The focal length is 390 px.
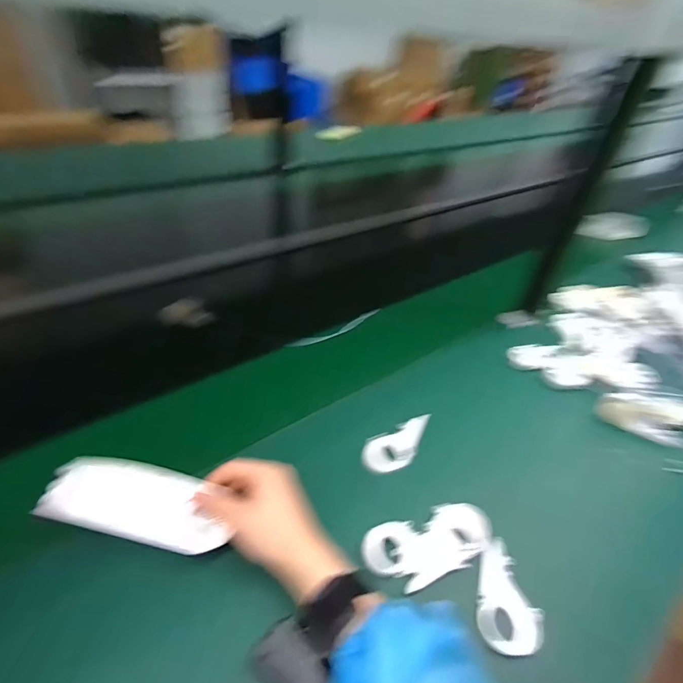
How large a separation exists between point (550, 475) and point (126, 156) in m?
1.767

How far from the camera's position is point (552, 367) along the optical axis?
0.605 meters

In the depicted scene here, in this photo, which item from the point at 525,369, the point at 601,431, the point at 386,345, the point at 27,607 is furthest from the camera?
the point at 386,345

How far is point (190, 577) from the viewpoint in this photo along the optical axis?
1.545 ft

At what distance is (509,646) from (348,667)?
0.501 ft

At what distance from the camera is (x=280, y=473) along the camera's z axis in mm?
367

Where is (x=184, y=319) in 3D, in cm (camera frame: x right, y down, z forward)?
(-24.8, -3.5, 63.1)

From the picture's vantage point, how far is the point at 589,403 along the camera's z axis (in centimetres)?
56.3

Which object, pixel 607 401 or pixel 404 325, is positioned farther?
pixel 404 325

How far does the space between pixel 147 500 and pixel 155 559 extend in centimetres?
14.4

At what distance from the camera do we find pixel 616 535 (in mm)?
488

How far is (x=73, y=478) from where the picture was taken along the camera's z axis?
0.397 metres

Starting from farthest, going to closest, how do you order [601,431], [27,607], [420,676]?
[601,431], [27,607], [420,676]

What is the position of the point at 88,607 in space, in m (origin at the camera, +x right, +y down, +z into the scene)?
(-0.268, 0.283, 0.423)

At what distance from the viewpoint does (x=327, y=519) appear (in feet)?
1.986

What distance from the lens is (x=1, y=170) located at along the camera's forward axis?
120.4 centimetres

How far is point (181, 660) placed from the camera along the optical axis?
0.424 m

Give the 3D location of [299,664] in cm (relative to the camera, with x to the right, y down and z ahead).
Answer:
(-3.1, 24.4, 29.8)

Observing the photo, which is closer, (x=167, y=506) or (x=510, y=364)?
(x=167, y=506)

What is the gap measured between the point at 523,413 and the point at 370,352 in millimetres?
260

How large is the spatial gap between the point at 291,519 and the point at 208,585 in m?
0.217

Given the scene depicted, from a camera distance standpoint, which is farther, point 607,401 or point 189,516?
point 607,401

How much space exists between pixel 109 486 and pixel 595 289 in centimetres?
93.8
